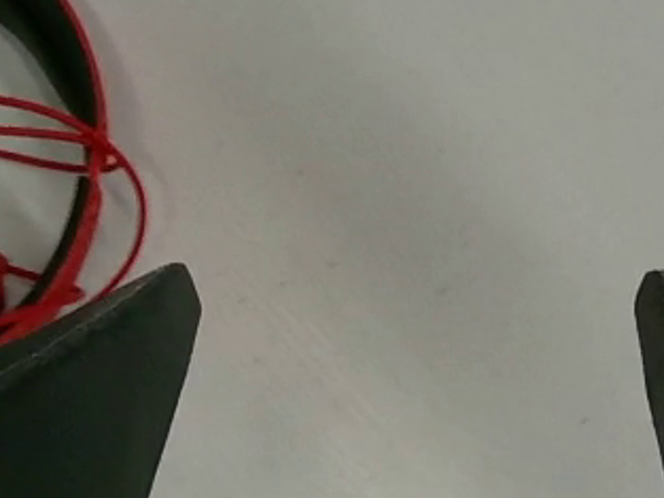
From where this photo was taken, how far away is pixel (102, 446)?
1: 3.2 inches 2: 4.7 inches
2
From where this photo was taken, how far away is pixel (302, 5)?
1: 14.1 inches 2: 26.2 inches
1
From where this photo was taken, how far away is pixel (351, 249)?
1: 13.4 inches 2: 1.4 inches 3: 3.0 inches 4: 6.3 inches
1
